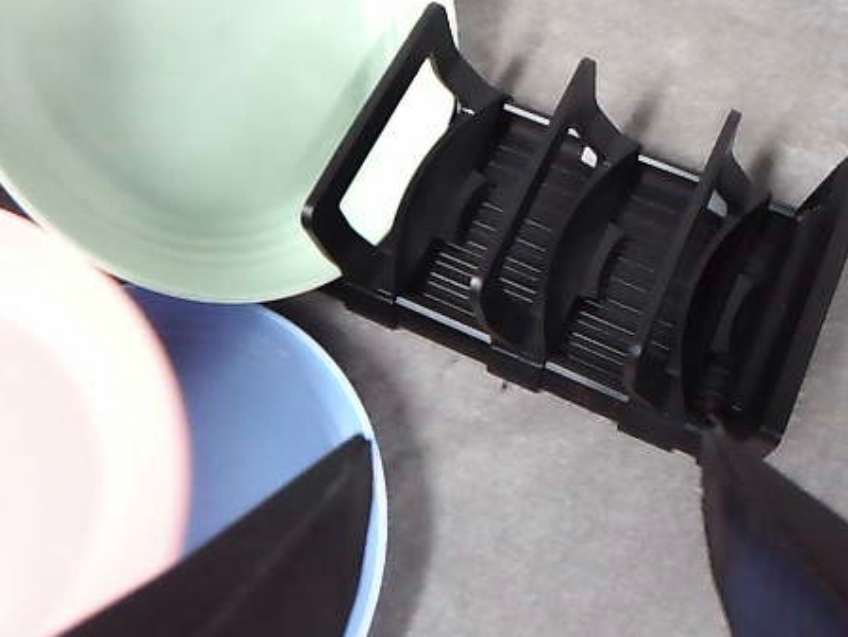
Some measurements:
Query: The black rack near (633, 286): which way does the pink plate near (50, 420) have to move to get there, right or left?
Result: right
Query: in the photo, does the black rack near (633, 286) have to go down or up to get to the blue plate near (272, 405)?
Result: down
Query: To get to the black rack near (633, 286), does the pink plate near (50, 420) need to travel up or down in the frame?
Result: up
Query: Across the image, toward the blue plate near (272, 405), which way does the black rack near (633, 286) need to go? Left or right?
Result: left
